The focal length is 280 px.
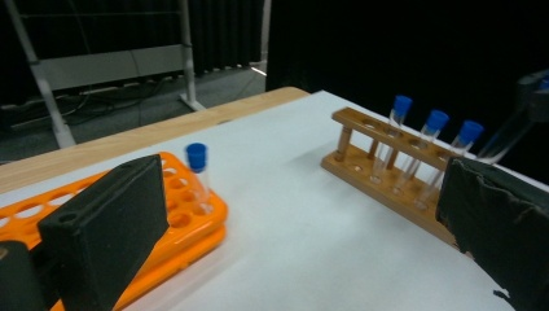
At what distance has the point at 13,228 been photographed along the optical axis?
0.22m

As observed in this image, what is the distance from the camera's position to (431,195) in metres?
0.33

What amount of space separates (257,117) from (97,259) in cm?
46.5

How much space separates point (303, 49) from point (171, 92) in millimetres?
1072

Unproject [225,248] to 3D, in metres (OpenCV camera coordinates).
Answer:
(-0.048, 0.091, 0.279)

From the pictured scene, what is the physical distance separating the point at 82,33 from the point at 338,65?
1.46 m

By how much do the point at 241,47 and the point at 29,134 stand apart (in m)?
1.65

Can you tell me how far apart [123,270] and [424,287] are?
277 mm

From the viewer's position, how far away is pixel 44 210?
0.778ft

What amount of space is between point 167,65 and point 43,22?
631 mm

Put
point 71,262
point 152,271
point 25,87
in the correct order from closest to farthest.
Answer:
1. point 71,262
2. point 152,271
3. point 25,87

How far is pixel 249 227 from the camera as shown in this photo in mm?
303

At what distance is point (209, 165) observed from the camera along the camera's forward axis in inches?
15.19

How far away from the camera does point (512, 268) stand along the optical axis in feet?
0.21

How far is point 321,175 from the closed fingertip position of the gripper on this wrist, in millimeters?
281

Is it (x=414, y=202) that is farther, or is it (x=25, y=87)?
(x=25, y=87)

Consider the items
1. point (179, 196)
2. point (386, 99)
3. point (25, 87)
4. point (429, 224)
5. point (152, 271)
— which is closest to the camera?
point (152, 271)

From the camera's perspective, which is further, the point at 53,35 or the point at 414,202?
the point at 53,35

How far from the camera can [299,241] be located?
0.961 feet

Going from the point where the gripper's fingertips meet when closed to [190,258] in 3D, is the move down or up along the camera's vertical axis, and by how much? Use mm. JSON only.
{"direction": "down", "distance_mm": 82}

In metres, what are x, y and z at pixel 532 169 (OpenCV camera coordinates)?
(0.692, 0.035, 0.748)

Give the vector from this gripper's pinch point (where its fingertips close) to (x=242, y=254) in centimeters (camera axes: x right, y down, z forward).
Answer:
(-4.1, 8.9, 16.0)

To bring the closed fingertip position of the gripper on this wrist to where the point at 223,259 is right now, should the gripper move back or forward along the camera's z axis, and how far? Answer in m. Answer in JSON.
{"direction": "forward", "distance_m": 0.154}

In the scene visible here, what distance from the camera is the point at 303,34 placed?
1.44m

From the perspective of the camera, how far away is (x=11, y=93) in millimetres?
1664

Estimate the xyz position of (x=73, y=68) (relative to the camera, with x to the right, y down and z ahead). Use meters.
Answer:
(-1.019, -0.445, 1.410)
